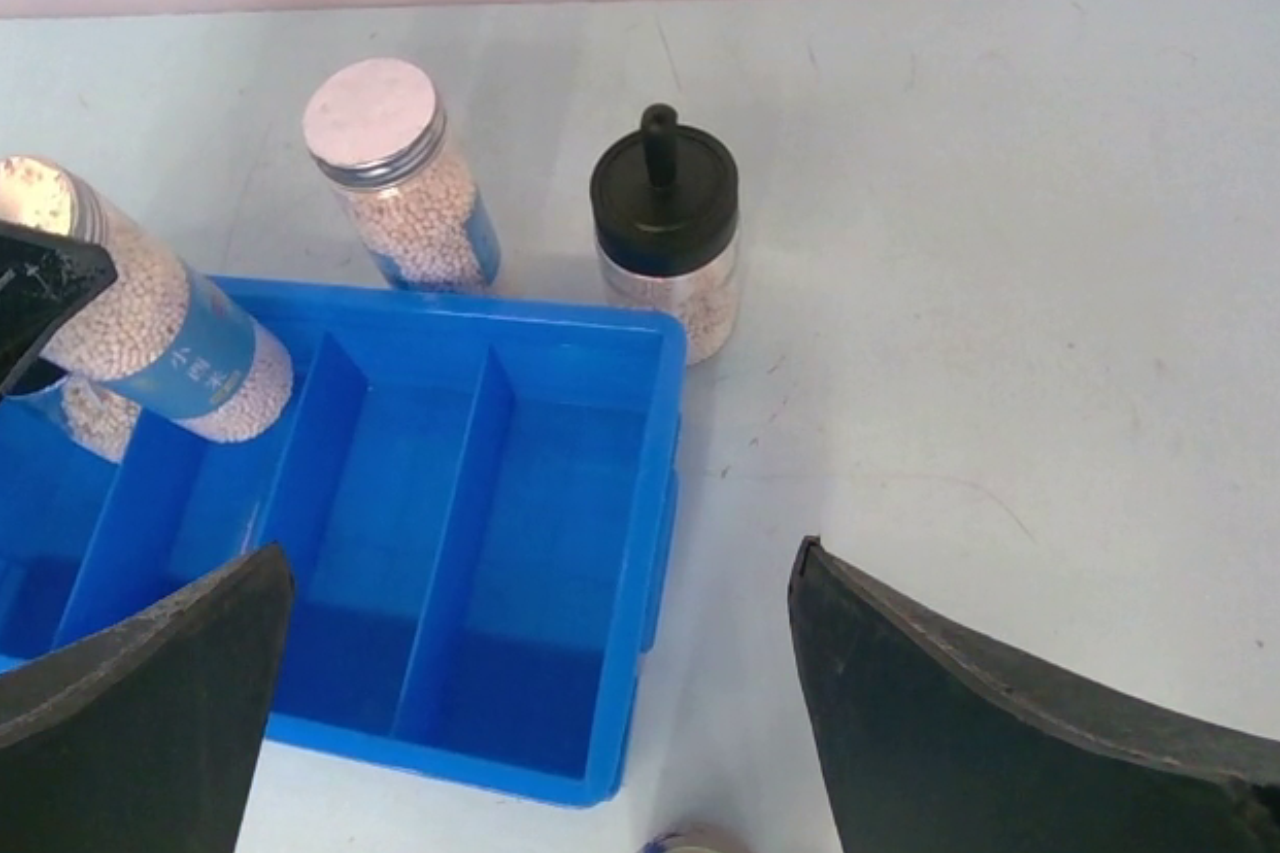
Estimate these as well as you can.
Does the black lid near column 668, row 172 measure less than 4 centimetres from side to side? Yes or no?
no
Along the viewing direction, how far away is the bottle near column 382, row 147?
34.5 centimetres
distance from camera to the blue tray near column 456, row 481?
38.8 centimetres
